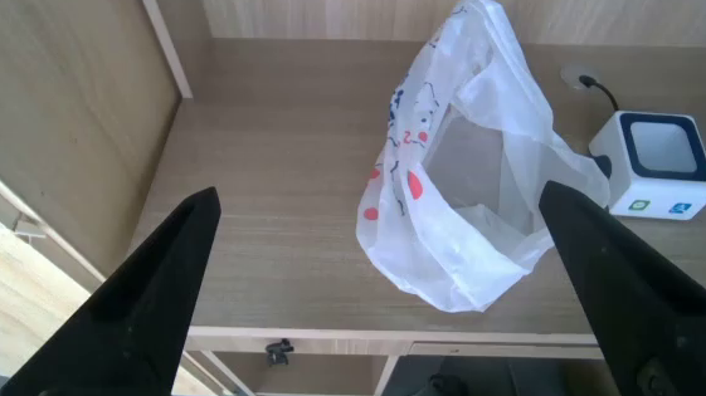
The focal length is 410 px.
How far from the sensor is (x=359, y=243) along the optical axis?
460mm

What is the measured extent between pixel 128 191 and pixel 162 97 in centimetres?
14.1

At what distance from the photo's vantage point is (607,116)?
0.601 metres

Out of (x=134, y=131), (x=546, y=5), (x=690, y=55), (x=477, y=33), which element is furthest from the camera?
(x=690, y=55)

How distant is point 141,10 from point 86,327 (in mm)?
510

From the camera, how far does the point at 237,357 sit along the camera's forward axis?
2.411 feet

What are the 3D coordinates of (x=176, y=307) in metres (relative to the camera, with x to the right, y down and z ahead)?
(-0.041, 0.026, 0.096)

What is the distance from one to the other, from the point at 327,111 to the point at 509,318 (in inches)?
13.64

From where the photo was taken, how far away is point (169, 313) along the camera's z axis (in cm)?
9.2

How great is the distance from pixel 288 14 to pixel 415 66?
0.268 metres

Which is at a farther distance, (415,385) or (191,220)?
(415,385)

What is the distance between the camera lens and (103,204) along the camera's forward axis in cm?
43.5

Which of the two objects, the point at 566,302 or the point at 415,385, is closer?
the point at 566,302

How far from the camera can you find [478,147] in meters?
0.546

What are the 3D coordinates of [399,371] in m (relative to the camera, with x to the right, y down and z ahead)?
(0.114, 0.440, 1.054)

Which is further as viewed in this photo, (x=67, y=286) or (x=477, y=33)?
(x=477, y=33)

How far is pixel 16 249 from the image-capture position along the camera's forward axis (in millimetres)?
357

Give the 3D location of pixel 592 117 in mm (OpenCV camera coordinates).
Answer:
(327, -110, 599)

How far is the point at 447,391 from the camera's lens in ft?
3.366

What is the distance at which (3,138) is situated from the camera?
30.8 cm

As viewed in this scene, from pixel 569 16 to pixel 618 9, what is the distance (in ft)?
0.219

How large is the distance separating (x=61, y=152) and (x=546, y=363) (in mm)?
1136

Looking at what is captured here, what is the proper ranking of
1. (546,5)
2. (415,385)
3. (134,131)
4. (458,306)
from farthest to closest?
(415,385), (546,5), (134,131), (458,306)
